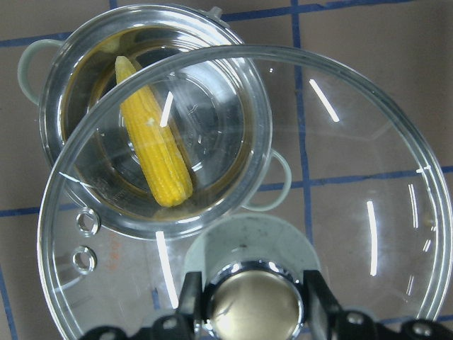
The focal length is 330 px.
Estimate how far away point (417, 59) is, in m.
0.448
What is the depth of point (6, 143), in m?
0.473
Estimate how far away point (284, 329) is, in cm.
13.8
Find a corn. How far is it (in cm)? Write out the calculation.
Location: (164, 168)
Opposite edges: (137, 155), (174, 139)
Apparent span = sqrt((174 - 137)^2 + (155 - 139)^2) = 40 px
Physical span: about 4.7 cm
Distance = focal length * physical span / apparent span = 330 * 4.7 / 40 = 38.8 cm
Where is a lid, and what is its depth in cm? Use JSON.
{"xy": [369, 195], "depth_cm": 48.2}
